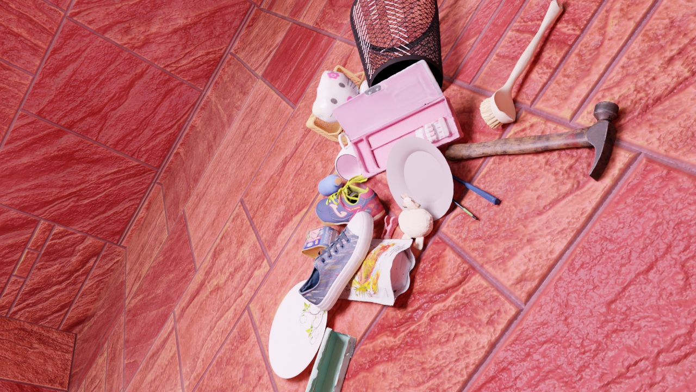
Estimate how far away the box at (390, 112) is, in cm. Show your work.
Opposite edges: (350, 144), (447, 98)
Actual span ≈ 22.1 cm
Span in pixels = sqrt((447 - 350)^2 + (144 - 98)^2) = 107 px
Focal length ≈ 500 px
Depth = focal length * actual span / span in pixels = 500 * 22.1 / 107 = 103.3 cm
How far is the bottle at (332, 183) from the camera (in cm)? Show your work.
Opposite edges: (319, 192), (341, 178)
Actual span ≈ 6.9 cm
Span in pixels = sqrt((341 - 319)^2 + (192 - 178)^2) = 26 px
Depth = focal length * actual span / span in pixels = 500 * 6.9 / 26 = 132.7 cm
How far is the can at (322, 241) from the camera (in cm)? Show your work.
Opposite edges: (331, 226), (305, 255)
Actual span ≈ 9.6 cm
Span in pixels = sqrt((331 - 305)^2 + (255 - 226)^2) = 39 px
Depth = focal length * actual span / span in pixels = 500 * 9.6 / 39 = 123.1 cm
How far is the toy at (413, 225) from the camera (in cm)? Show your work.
Opposite edges: (403, 194), (420, 250)
Actual span ≈ 11.3 cm
Span in pixels = sqrt((420 - 403)^2 + (250 - 194)^2) = 59 px
Depth = focal length * actual span / span in pixels = 500 * 11.3 / 59 = 95.8 cm
